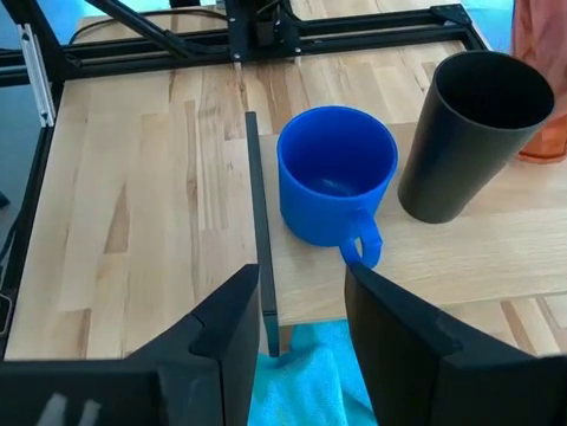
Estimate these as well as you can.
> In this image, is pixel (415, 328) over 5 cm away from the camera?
yes
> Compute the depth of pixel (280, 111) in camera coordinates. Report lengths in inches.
Maybe 24.7 in.
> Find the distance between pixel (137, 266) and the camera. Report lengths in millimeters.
Somewhere near 489 mm.
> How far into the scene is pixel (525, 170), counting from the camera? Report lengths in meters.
About 0.385 m.
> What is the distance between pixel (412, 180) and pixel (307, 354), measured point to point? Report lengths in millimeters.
The distance is about 201 mm.
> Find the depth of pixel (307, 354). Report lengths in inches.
That's 15.4 in.
